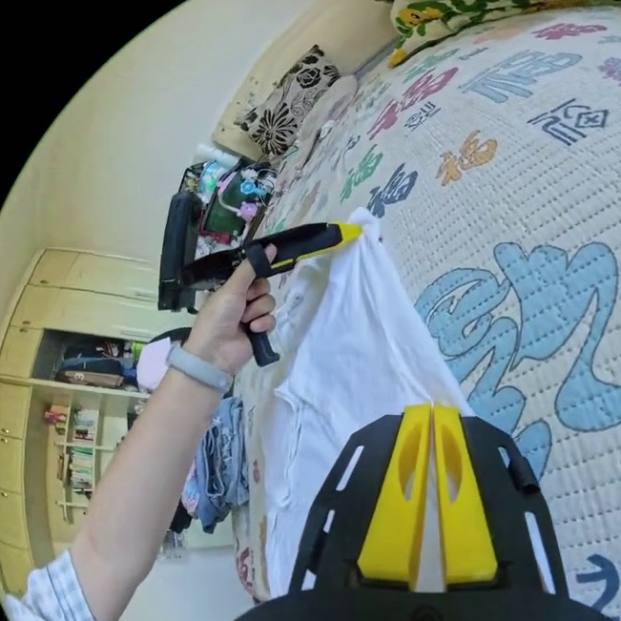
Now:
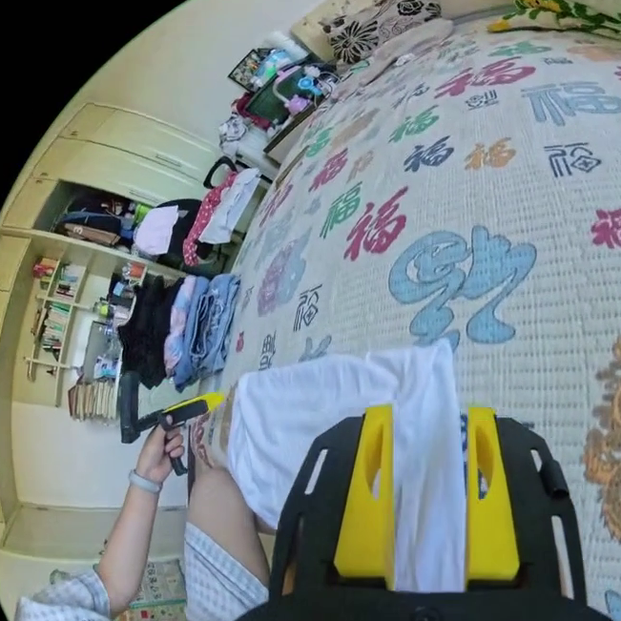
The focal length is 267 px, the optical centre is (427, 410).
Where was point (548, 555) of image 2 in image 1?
on the gripper
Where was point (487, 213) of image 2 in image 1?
[506, 223]
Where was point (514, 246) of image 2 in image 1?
[573, 253]
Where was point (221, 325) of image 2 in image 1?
[234, 455]
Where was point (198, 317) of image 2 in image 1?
[207, 453]
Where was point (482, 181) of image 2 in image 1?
[474, 189]
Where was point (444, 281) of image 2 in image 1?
[486, 345]
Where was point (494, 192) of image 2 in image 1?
[499, 193]
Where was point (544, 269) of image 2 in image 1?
out of view
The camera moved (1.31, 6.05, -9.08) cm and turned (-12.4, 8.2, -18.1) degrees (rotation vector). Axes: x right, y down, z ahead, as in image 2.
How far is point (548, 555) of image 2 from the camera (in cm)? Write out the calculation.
Match in image 1: it moves with the camera, so can't triangulate
Depth ≈ 6.0 cm
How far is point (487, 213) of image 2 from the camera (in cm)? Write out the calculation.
Match in image 1: (506, 223)
Lens distortion: too large to triangulate
Depth ≈ 21.8 cm
